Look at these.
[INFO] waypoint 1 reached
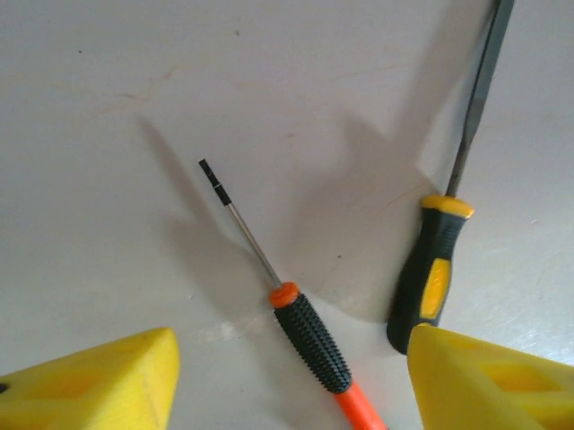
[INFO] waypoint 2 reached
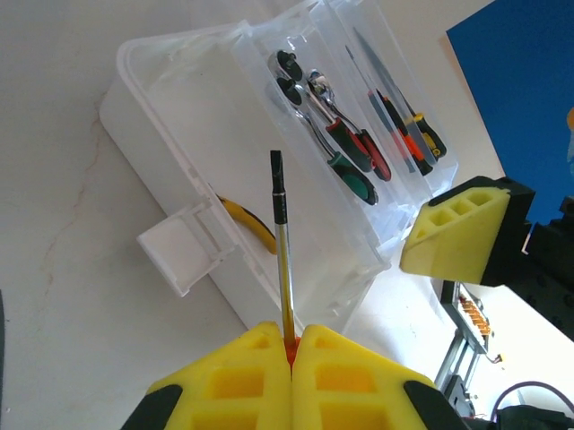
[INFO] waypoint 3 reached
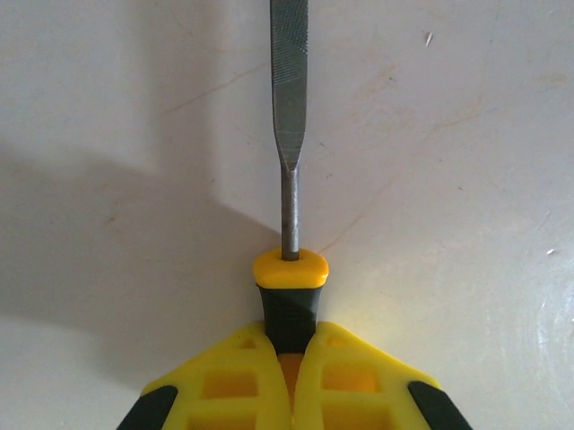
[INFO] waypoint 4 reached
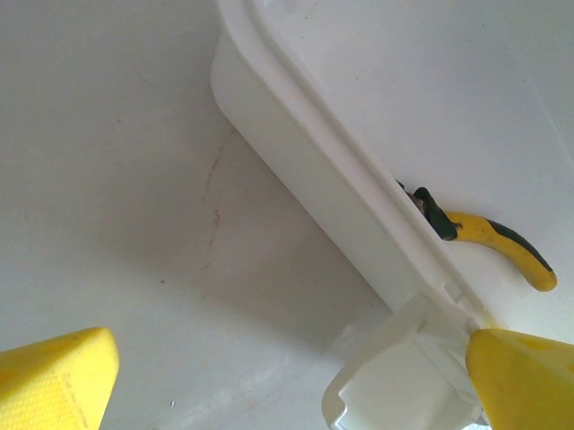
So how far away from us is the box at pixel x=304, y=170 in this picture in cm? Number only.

13.0

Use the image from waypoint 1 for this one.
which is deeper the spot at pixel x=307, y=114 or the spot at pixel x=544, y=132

spot at pixel x=544, y=132

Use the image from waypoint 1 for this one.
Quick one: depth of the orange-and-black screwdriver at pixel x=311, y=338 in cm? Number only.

12.4

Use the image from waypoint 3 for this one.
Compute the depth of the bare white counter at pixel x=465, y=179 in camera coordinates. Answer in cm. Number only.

8.3

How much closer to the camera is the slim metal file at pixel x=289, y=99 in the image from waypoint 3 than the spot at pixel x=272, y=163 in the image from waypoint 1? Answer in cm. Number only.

4.6

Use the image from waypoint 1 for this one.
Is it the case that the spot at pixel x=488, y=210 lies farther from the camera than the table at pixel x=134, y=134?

Yes.

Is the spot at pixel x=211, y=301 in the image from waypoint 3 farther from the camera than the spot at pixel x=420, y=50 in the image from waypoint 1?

No.

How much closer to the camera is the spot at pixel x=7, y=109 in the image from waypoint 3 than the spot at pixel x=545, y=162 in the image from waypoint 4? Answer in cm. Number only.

11.5

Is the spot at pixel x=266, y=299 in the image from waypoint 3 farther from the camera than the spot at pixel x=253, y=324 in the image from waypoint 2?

No.

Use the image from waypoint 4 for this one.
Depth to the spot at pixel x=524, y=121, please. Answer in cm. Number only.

18.1

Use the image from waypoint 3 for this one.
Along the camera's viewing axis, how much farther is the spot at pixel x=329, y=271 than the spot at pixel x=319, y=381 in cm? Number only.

2.3

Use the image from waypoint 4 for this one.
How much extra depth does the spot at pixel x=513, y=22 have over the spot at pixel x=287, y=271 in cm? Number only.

2.9

